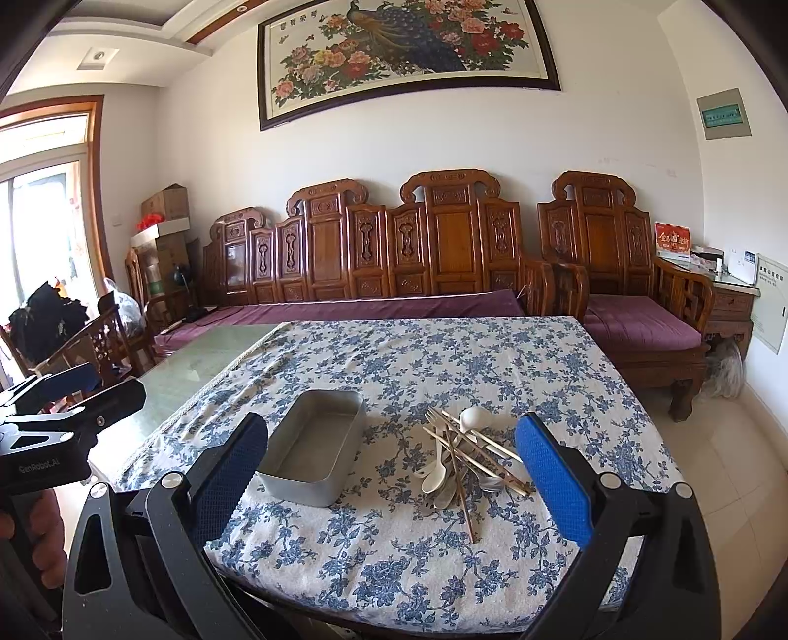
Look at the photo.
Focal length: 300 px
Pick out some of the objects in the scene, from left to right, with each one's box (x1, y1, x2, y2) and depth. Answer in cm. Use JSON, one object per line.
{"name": "blue floral tablecloth", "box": [115, 318, 681, 633], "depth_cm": 28.0}
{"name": "cardboard box", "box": [130, 218, 190, 248], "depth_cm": 152.3}
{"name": "cardboard box", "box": [135, 232, 189, 296], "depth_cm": 158.9}
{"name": "cardboard box", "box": [141, 184, 189, 220], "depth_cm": 167.7}
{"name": "carved wooden sofa", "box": [146, 169, 554, 327], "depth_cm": 147.5}
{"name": "gray metal rectangular container", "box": [258, 390, 365, 507], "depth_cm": 43.8}
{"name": "metal spoon", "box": [422, 439, 447, 494], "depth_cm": 37.1}
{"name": "metal spoon", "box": [434, 467, 467, 510], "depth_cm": 34.9}
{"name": "white plastic spoon", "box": [459, 406, 492, 433], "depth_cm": 44.2}
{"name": "metal spoon", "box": [471, 468, 505, 493], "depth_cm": 34.5}
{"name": "carved wooden armchair", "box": [538, 171, 714, 421], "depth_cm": 94.8}

